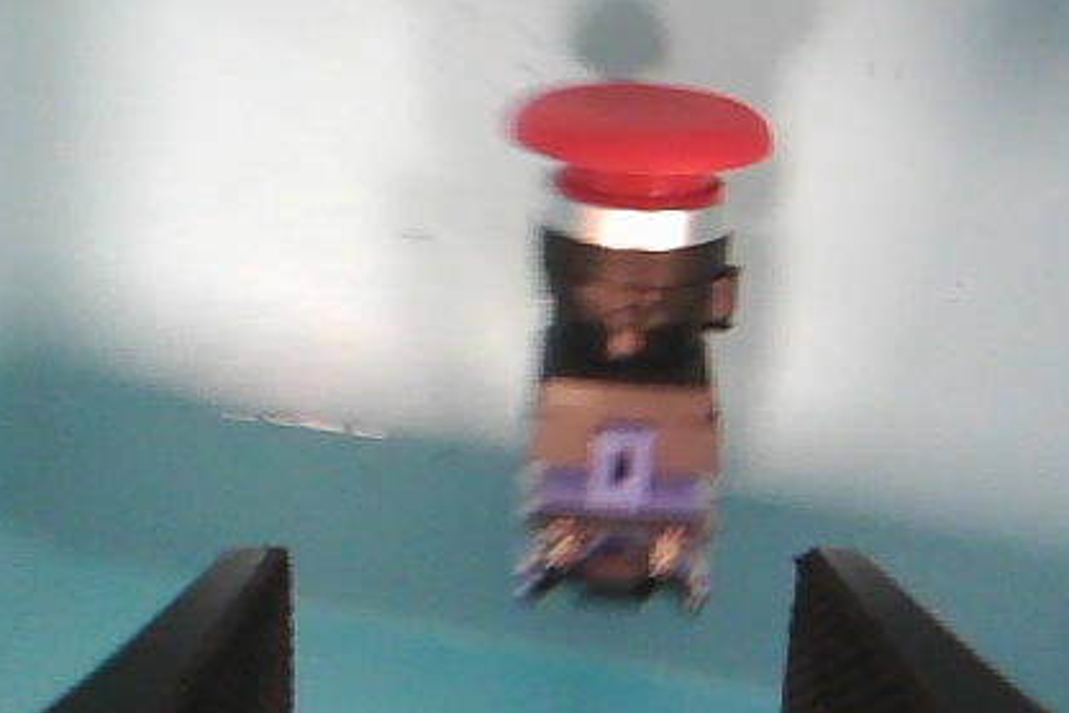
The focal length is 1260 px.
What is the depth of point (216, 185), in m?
0.223
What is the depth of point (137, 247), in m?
0.226
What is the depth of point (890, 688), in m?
0.090
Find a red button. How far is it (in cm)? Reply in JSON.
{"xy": [639, 147], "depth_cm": 17.3}
